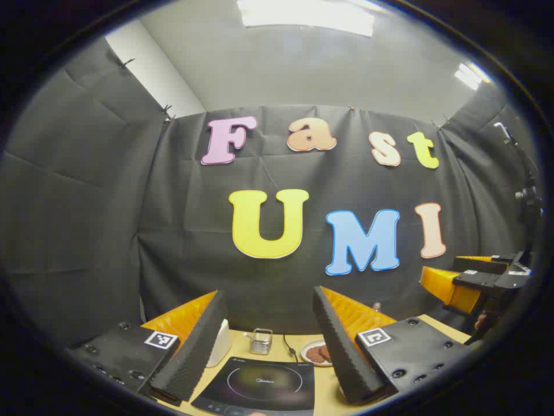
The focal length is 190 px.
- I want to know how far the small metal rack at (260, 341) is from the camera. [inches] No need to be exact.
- Around 22 in.
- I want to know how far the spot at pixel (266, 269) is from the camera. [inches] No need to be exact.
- Around 29 in.
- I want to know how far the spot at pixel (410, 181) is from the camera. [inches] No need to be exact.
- Around 33 in.
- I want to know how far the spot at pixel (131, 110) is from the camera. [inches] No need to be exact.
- Around 25 in.
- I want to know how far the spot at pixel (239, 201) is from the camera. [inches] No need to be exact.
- Around 32 in.
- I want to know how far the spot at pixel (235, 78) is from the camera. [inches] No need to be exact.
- Around 69 in.
